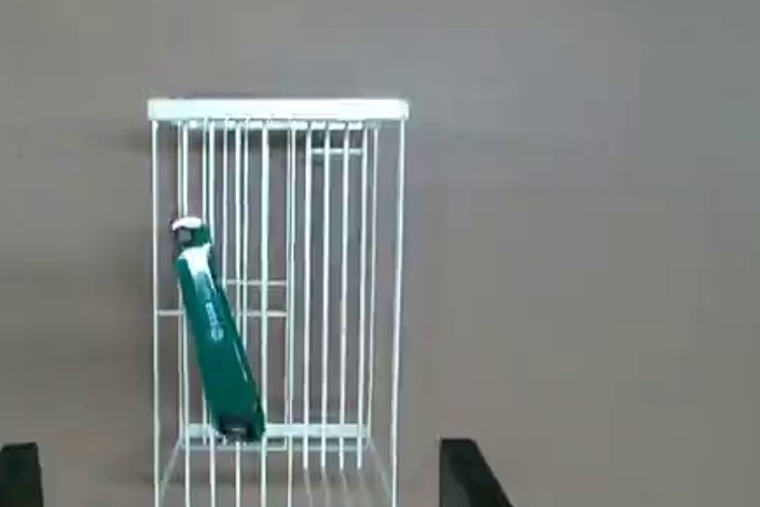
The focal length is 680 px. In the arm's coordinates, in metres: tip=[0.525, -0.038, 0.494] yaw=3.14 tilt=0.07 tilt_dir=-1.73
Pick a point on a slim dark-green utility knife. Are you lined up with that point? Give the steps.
Slim dark-green utility knife: at (233, 397)
Where the gripper would land: (271, 240)
Error right in the picture ≈ -0.026 m
Error up in the picture ≈ -0.094 m
Picture right, in the arm's axes = (cos(yaw), sin(yaw)) = (cos(3.14), sin(3.14)) = (-1.000, 0.002)
Picture up, in the arm's axes = (-sin(yaw), cos(yaw)) = (-0.002, -1.000)
Move = error right · picture right + error up · picture up = -0.026 · (-1.000, 0.002) + (-0.094) · (-0.002, -1.000) = (0.026, 0.094) m
Goal = tip + move = (0.525, -0.038) + (0.026, 0.094) = (0.551, 0.056) m
Length of the move = √(0.026² + 0.094²) = 0.098 m
Lined up (within 0.02 m)? 0.098 ≥ 0.02, so no
